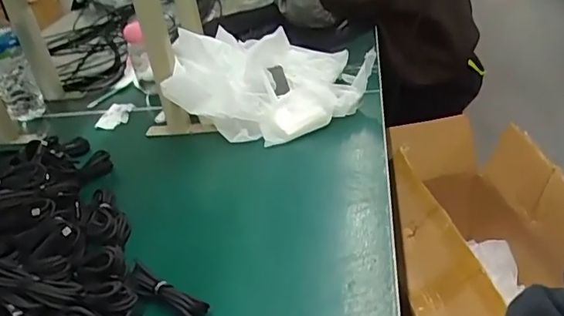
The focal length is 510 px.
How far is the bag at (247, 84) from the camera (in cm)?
84.8
